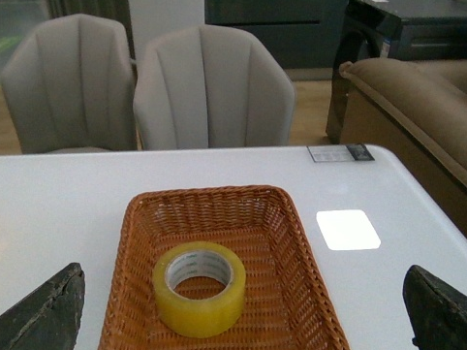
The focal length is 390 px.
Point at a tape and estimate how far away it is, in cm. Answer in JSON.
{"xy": [208, 317], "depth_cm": 42.9}
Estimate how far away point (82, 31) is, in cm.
122.2
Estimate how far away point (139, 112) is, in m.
0.992
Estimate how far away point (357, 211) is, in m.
0.679
